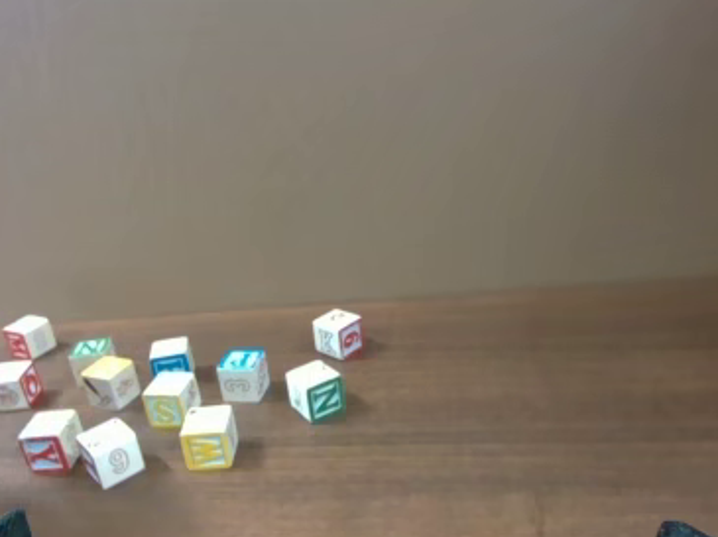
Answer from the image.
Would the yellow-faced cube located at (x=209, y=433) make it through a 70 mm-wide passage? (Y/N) Y
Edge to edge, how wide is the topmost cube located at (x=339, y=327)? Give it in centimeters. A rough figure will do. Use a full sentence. The physical width of the topmost cube located at (x=339, y=327) comes out to 4 cm.
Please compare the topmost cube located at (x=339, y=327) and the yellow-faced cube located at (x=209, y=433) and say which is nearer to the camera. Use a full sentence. Of the topmost cube located at (x=339, y=327) and the yellow-faced cube located at (x=209, y=433), nearest the camera position is the yellow-faced cube.
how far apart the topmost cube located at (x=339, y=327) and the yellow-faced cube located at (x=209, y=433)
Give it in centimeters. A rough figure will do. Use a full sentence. The topmost cube located at (x=339, y=327) and the yellow-faced cube located at (x=209, y=433) sit about 16 cm from each other.
